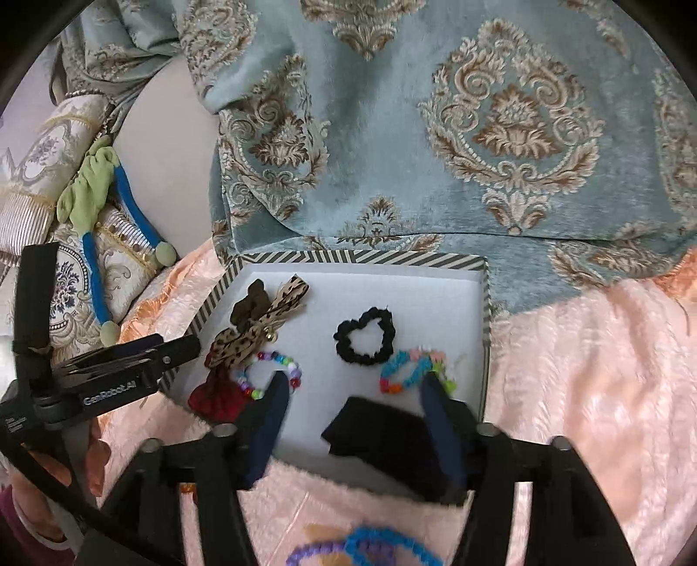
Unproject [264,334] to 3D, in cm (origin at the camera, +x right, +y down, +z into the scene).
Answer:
(-9.6, 2.8, 28.7)

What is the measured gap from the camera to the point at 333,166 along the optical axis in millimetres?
307

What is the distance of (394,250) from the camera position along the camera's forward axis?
0.281 m

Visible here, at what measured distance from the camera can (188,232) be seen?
0.583 metres

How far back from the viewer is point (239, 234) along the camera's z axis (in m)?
0.386

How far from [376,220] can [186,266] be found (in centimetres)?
43.0

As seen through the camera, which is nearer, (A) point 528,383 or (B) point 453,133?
(A) point 528,383

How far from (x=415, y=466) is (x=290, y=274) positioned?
0.283 metres

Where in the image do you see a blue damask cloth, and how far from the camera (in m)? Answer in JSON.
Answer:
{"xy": [479, 131], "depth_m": 0.219}

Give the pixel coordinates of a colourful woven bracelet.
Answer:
(410, 370)

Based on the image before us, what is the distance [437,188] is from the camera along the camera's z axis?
0.890ft

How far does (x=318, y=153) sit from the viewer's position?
0.954 feet

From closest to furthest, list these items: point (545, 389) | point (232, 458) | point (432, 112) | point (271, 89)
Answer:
point (232, 458) < point (545, 389) < point (432, 112) < point (271, 89)

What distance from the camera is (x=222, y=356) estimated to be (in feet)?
0.839

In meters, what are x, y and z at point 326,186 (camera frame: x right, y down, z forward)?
(-0.032, -0.164, 0.333)

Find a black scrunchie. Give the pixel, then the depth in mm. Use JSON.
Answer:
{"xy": [366, 335], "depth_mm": 262}

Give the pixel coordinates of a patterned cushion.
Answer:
[57,144]

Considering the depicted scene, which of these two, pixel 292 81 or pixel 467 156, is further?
pixel 292 81

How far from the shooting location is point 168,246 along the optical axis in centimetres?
63.5

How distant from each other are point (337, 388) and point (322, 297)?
0.117 m

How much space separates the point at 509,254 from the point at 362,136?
219 mm
